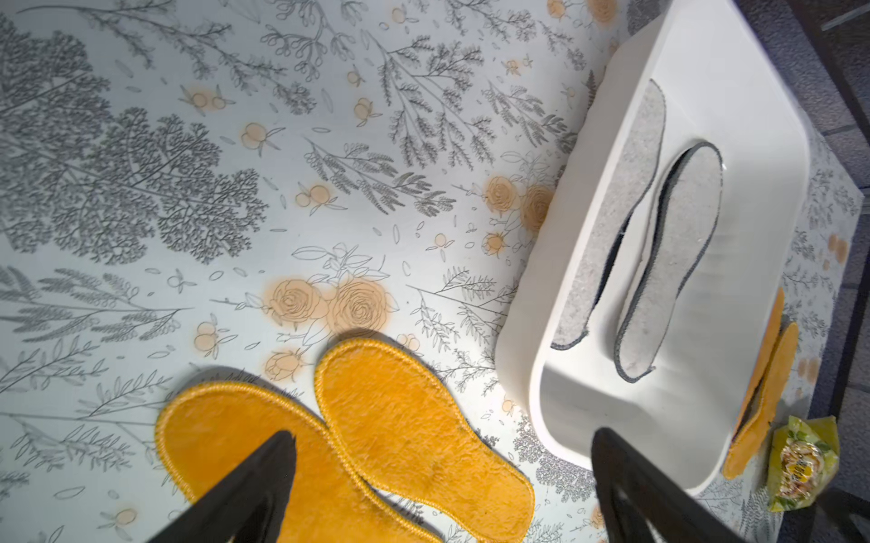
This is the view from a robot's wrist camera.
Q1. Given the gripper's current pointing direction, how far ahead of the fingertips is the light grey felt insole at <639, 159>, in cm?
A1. Approx. 23.3 centimeters.

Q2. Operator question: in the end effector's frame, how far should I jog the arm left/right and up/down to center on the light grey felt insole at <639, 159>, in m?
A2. Move 0.185 meters right and 0.046 meters up.

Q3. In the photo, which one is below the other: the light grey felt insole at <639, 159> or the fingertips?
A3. The fingertips appear below the light grey felt insole at <639, 159> in the photo.

